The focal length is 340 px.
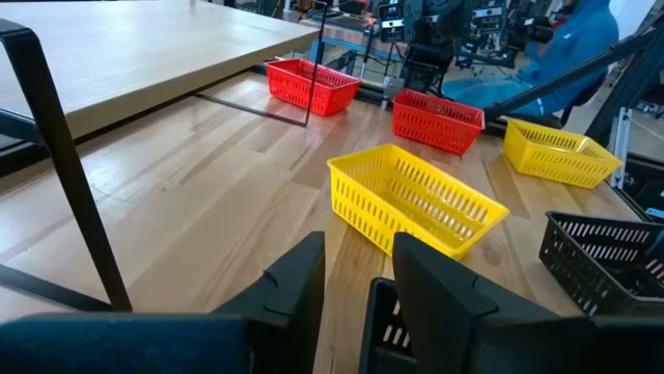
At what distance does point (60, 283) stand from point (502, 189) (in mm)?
511

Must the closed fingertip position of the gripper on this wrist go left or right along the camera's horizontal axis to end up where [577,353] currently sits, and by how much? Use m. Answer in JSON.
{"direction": "right", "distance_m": 0.018}

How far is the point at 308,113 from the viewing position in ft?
1.849

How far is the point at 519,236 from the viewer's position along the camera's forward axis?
1.289ft

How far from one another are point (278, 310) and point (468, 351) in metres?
0.036

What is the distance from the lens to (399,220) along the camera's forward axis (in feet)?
0.962

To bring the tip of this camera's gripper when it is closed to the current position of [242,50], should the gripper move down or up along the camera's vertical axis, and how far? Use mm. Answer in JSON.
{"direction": "up", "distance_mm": 139}

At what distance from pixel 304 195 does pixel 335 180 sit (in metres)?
0.058

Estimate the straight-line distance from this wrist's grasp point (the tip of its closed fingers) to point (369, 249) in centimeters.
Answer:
21.9

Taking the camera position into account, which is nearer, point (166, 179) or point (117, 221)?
point (117, 221)

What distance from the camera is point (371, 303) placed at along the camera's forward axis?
209mm

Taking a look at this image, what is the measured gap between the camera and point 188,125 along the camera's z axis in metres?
0.468

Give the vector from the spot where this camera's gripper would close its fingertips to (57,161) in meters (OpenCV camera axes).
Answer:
(-0.125, -0.031, 0.029)

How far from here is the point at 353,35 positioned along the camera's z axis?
1626mm

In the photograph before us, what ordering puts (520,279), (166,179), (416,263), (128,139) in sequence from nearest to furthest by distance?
(416,263)
(520,279)
(166,179)
(128,139)

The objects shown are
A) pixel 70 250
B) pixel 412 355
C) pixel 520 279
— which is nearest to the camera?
pixel 412 355

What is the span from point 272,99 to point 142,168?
0.308m

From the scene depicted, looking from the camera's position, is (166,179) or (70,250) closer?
(70,250)

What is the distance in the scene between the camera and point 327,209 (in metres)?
0.367

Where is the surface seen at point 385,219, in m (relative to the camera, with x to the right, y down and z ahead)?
(0.046, 0.027, 0.306)

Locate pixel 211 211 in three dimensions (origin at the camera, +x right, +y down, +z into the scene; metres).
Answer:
(-0.120, 0.021, 0.328)

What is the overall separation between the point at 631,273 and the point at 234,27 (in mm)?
515

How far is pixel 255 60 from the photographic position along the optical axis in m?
0.304

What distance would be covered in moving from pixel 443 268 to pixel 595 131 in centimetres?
73.2

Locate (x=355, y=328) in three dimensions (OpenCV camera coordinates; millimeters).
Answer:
(16, 103, 248)

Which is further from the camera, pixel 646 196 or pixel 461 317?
pixel 646 196

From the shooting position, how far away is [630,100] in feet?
1.952
